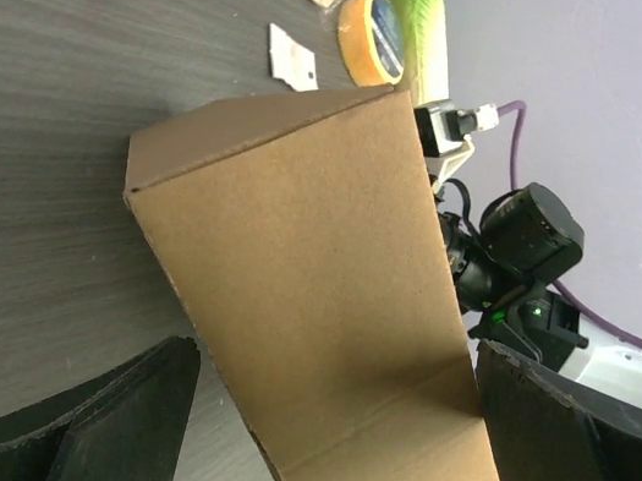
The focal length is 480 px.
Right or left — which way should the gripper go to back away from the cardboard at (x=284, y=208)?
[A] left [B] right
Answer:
B
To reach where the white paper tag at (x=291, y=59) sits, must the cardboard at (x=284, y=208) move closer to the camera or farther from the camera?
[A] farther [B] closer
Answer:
A
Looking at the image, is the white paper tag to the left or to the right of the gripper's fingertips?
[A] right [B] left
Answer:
B
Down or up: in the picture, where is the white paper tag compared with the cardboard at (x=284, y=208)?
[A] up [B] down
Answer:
A
